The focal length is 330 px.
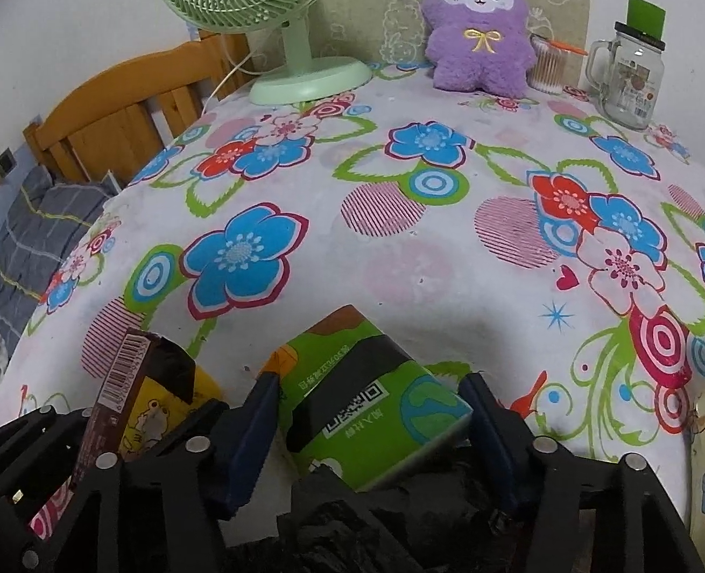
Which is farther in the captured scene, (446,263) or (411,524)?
(446,263)

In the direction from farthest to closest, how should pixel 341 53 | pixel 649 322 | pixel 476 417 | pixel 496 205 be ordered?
pixel 341 53 > pixel 496 205 > pixel 649 322 > pixel 476 417

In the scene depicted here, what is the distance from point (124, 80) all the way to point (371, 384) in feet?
2.619

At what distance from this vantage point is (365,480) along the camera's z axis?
0.274 feet

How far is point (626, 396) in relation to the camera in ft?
0.364

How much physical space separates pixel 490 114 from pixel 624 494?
1.136 feet

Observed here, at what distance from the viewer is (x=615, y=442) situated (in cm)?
10.0

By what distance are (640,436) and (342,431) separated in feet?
0.452

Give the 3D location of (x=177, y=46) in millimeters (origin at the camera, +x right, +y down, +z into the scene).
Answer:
(-345, -461, 447)

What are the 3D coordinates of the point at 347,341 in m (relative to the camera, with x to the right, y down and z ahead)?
(-0.002, 0.020, 0.120)

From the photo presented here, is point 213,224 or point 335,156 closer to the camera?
point 213,224

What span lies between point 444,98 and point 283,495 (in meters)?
0.389

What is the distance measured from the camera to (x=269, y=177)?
0.822 feet

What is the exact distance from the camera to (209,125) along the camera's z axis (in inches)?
14.13

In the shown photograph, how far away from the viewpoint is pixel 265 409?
0.096 metres

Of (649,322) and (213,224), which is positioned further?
(213,224)

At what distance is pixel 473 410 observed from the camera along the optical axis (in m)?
0.091

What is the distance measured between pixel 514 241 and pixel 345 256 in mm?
100

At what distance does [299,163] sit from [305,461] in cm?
22.8

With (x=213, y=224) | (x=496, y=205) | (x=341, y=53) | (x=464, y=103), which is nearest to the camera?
(x=496, y=205)

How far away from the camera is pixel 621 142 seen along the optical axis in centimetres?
25.5

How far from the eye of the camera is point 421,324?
0.153 metres

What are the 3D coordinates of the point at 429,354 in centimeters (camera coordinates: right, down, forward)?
(3.4, 3.0, 14.3)
